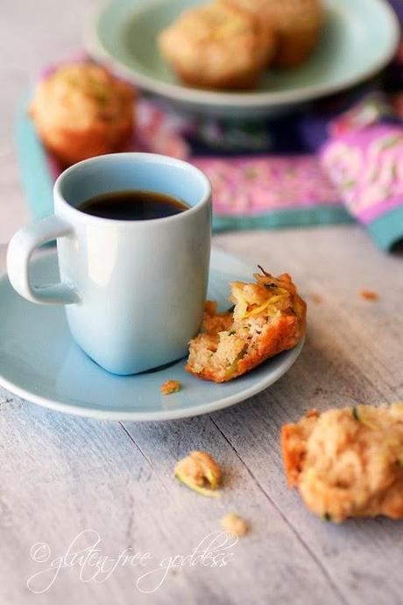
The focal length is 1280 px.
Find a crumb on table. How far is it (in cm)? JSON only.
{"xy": [200, 473], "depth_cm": 44.5}
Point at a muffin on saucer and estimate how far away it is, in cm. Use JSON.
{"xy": [248, 328], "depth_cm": 47.1}
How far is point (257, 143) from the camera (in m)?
0.676
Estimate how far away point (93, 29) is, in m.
0.694
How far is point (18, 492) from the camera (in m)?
0.439
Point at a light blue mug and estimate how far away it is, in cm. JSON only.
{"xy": [124, 262], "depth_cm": 44.7}
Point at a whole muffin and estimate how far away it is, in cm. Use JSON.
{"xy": [82, 112], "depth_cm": 62.2}
